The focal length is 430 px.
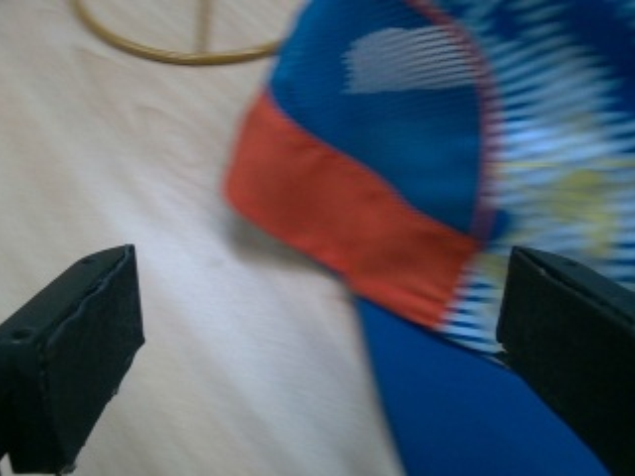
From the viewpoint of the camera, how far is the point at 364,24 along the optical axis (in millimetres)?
128

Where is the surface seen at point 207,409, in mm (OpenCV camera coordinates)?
(-36, 56, 137)

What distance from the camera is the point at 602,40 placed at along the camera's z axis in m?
0.109

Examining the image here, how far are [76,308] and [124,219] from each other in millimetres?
109

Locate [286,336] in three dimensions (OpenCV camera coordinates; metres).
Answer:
(-0.011, 0.035, 0.153)

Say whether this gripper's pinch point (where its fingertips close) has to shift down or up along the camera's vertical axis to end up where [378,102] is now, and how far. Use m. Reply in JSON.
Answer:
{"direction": "up", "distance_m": 0.051}

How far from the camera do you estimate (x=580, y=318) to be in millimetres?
76

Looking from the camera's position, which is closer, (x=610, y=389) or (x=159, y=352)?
(x=610, y=389)

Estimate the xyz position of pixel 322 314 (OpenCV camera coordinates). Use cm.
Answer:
(0.1, 2.8, 15.9)

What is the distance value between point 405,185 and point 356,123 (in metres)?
0.026

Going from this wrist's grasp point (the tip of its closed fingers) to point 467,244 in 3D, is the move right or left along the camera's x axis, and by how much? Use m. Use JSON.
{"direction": "right", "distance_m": 0.047}

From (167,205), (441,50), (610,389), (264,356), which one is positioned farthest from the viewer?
(167,205)

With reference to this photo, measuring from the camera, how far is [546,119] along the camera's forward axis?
4.74 inches

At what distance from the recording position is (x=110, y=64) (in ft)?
0.687

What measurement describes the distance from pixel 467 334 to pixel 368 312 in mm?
34

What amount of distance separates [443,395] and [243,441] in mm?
67

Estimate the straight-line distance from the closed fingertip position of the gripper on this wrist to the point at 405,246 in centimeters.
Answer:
4.7

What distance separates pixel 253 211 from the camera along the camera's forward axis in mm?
152

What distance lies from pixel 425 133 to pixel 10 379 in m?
0.121

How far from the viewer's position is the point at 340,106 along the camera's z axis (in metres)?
0.138

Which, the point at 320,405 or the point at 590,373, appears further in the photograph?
the point at 320,405

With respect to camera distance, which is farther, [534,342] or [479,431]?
[479,431]

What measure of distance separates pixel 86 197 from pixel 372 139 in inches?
4.60

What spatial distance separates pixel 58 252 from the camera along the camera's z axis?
0.156m

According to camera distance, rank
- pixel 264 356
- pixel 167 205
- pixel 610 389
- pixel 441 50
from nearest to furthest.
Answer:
pixel 610 389
pixel 441 50
pixel 264 356
pixel 167 205

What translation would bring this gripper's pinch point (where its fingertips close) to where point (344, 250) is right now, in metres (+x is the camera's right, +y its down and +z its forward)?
(0.010, -0.004, 0.045)

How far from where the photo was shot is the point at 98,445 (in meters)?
0.127
